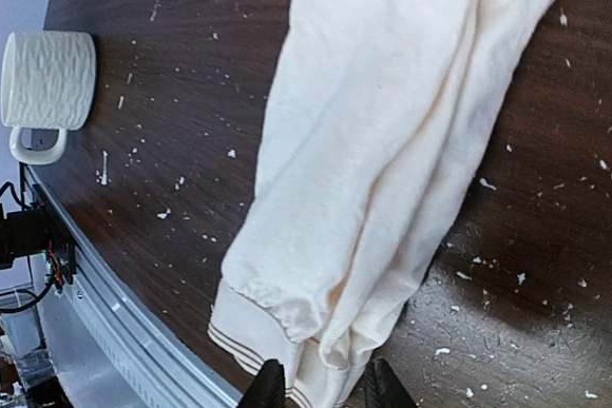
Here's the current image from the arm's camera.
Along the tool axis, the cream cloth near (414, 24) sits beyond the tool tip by 6cm.
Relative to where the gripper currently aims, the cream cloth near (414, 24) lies 3cm to the right and 9cm up.
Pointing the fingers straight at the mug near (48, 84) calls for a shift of 24cm to the left and 7cm up.
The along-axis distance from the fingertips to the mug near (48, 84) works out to 19cm.
